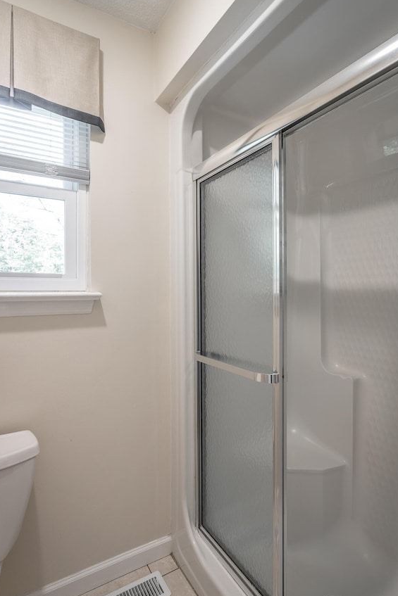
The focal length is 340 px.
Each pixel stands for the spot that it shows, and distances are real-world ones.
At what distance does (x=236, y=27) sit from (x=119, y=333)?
1.22 meters

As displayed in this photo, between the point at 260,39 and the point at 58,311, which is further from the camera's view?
the point at 58,311

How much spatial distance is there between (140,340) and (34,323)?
17.5 inches

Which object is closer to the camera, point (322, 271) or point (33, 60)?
point (33, 60)

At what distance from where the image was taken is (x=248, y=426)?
1.25m

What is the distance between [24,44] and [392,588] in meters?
2.49

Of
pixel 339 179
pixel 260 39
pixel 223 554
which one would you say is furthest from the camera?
pixel 339 179

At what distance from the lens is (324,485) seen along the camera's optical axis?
1.55 meters

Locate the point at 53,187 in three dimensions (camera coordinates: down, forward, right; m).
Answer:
(-0.45, 1.41, -0.60)

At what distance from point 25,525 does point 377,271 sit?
5.82 feet

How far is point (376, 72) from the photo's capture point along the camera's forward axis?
756 millimetres

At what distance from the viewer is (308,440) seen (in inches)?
70.8

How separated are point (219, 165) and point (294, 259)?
793mm

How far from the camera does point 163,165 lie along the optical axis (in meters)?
1.60

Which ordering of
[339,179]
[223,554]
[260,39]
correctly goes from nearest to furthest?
[260,39]
[223,554]
[339,179]

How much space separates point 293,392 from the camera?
1896 mm

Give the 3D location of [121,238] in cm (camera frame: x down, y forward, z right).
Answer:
(-26, 151, -34)

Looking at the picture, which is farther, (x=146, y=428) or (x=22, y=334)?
(x=146, y=428)

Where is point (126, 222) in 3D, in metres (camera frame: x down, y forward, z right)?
(-0.34, 1.52, -0.32)

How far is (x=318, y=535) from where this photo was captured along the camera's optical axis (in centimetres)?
153

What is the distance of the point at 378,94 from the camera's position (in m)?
0.91

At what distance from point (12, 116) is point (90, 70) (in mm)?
364

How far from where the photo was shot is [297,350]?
1.89 metres
